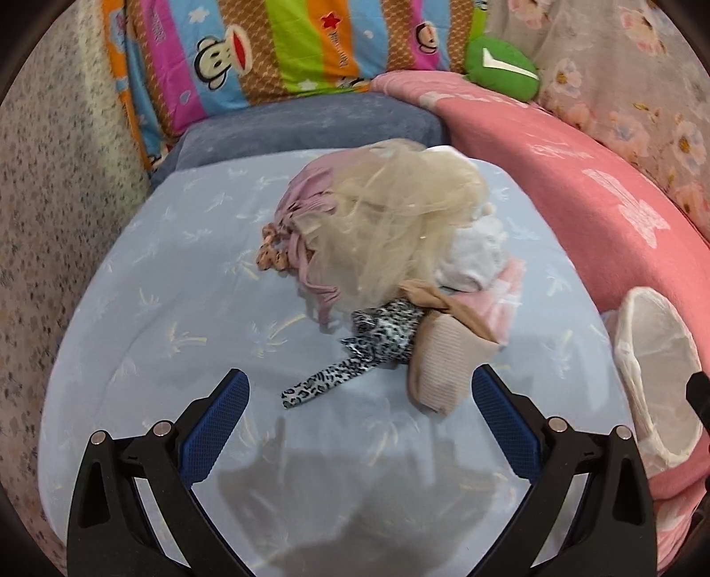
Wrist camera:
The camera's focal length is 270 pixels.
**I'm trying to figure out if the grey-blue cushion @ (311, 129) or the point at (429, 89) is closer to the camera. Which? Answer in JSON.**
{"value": "grey-blue cushion @ (311, 129)"}

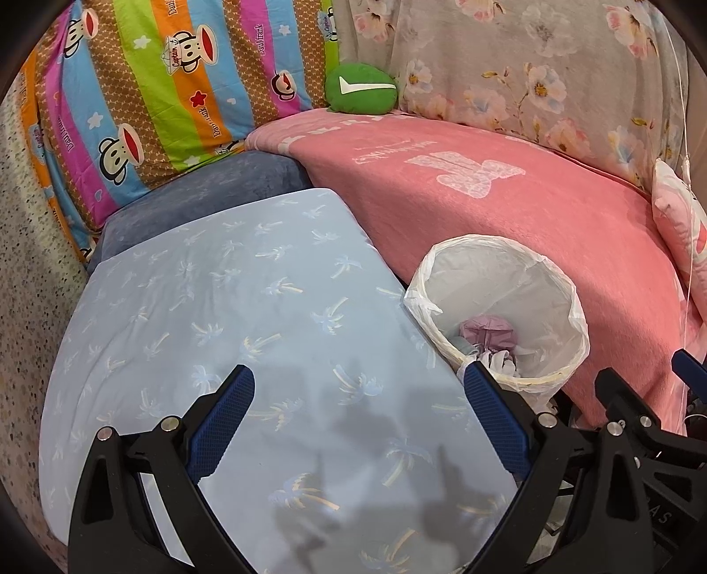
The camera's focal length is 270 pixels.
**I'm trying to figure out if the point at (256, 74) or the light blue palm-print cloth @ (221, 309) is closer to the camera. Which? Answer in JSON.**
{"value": "light blue palm-print cloth @ (221, 309)"}

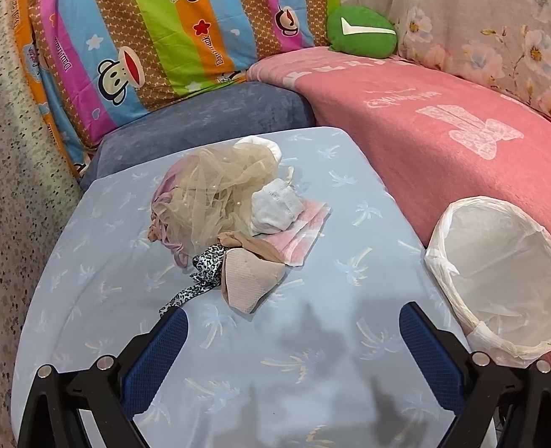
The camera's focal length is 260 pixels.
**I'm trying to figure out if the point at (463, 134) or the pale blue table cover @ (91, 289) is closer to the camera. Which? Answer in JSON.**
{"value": "pale blue table cover @ (91, 289)"}

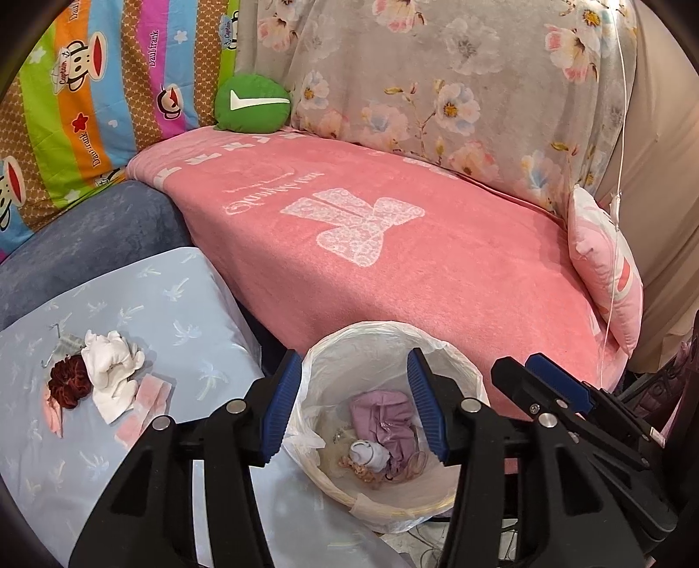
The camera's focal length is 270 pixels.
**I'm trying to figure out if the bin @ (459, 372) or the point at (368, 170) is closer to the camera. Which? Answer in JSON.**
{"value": "bin @ (459, 372)"}

